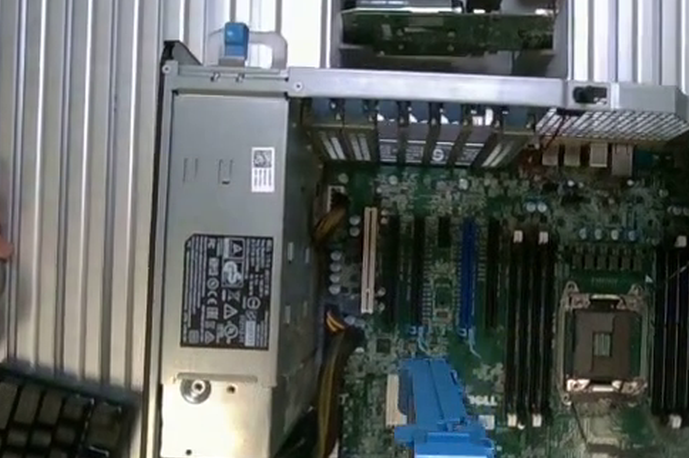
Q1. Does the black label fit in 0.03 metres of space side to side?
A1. No.

